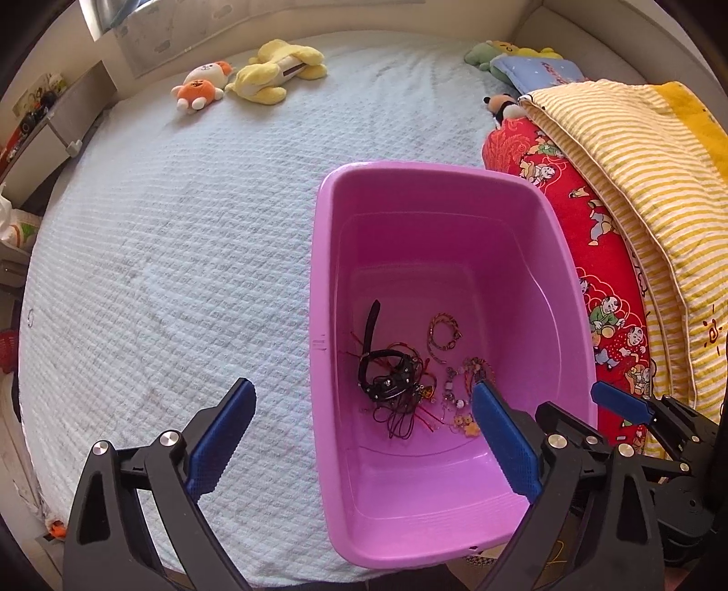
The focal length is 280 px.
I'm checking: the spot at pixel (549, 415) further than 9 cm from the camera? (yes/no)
Yes

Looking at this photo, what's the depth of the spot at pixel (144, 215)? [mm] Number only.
418

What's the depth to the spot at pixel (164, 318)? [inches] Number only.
14.3

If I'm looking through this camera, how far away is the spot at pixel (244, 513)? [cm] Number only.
29.1

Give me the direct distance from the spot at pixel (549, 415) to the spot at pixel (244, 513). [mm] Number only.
403

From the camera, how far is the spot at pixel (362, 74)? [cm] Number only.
57.2

